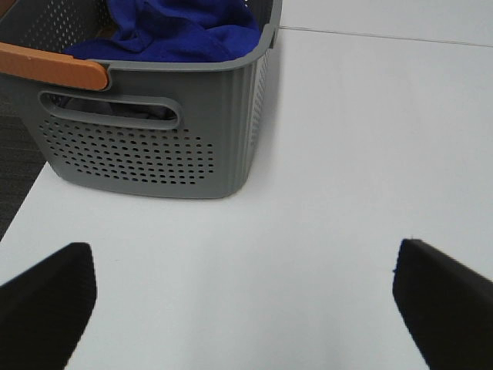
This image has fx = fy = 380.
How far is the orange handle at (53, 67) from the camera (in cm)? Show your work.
Physical size ≈ 2.5 cm
Opposite edges: (50, 83), (56, 52)
Size in pixels = sqrt((56 - 50)^2 + (83 - 52)^2) = 32 px
Distance from the camera = focal length * physical size / size in pixels = 380 * 2.5 / 32 = 29.7 cm
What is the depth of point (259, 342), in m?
0.34
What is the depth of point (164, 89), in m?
0.30
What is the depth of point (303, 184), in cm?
46.0
